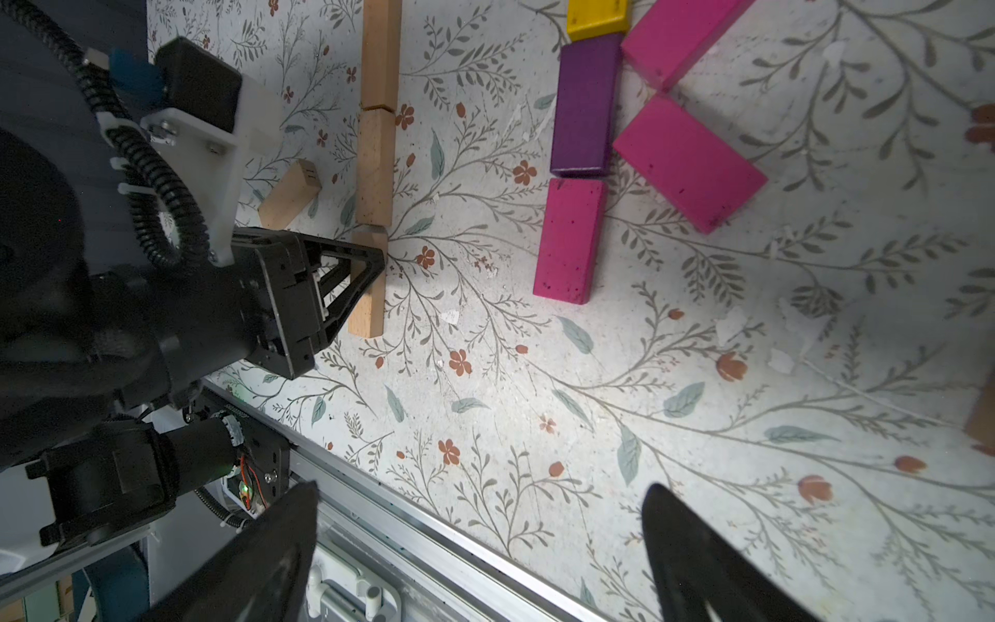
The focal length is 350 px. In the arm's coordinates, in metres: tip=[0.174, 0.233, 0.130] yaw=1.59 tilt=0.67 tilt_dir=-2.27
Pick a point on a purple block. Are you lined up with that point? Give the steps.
Purple block: pixel (592, 57)
Where the gripper would land, going straight down: (592, 392)
Error right in the image ≈ 0.001 m
Error up in the image ≈ 0.162 m
Image right, in the arm's axes = (cos(yaw), sin(yaw)) = (cos(1.59), sin(1.59)) = (-0.019, 1.000)
Image up, in the arm's axes = (-sin(yaw), cos(yaw)) = (-1.000, -0.019)
Move = error right × image right + error up × image up = 0.001 × (-0.019, 1.000) + 0.162 × (-1.000, -0.019) = (-0.162, -0.002) m
New position = tip + move = (0.174, 0.233) + (-0.162, -0.002) = (0.012, 0.231) m
Distance to move = √((-0.162)² + (-0.002)²) = 0.162 m
Lined up (within 0.02 m)? 0.162 ≥ 0.02, so no
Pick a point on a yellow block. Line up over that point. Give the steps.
Yellow block: pixel (596, 22)
Where the gripper would land, going straight down: (592, 392)
Error right in the image ≈ 0.003 m
Error up in the image ≈ 0.178 m
Image right, in the arm's axes = (cos(yaw), sin(yaw)) = (cos(1.59), sin(1.59)) = (-0.019, 1.000)
Image up, in the arm's axes = (-sin(yaw), cos(yaw)) = (-1.000, -0.019)
Move = error right × image right + error up × image up = 0.003 × (-0.019, 1.000) + 0.178 × (-1.000, -0.019) = (-0.178, 0.000) m
New position = tip + move = (0.174, 0.233) + (-0.178, 0.000) = (-0.004, 0.233) m
Distance to move = √((-0.178)² + 0.000²) = 0.178 m
Lined up to begin with (within 0.02 m)? 0.178 ≥ 0.02, so no
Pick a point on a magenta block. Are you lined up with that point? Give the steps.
Magenta block: pixel (575, 199)
Where the gripper would land, going straight down: (592, 392)
Error right in the image ≈ -0.006 m
Error up in the image ≈ 0.098 m
Image right, in the arm's axes = (cos(yaw), sin(yaw)) = (cos(1.59), sin(1.59)) = (-0.019, 1.000)
Image up, in the arm's axes = (-sin(yaw), cos(yaw)) = (-1.000, -0.019)
Move = error right × image right + error up × image up = -0.006 × (-0.019, 1.000) + 0.098 × (-1.000, -0.019) = (-0.098, -0.008) m
New position = tip + move = (0.174, 0.233) + (-0.098, -0.008) = (0.076, 0.225) m
Distance to move = √((-0.098)² + (-0.008)²) = 0.098 m
Lined up (within 0.02 m)? 0.098 ≥ 0.02, so no
